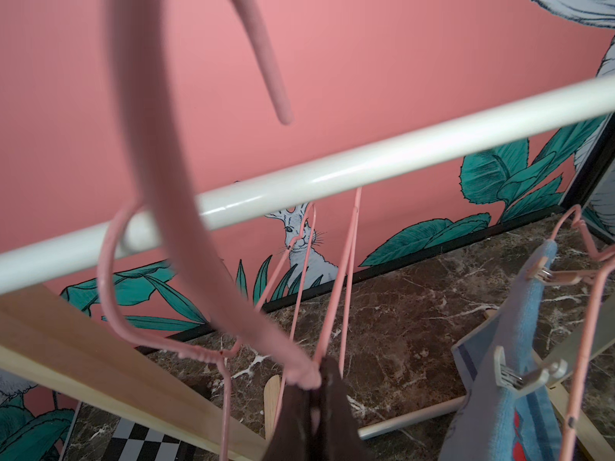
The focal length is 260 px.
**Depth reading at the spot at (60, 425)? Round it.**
52 cm

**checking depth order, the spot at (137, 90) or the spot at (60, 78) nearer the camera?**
the spot at (137, 90)

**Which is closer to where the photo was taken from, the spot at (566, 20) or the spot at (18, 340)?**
the spot at (18, 340)

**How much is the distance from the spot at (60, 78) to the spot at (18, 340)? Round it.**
33 cm

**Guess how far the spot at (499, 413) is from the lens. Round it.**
20 cm

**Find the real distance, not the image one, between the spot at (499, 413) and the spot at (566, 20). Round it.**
52 cm

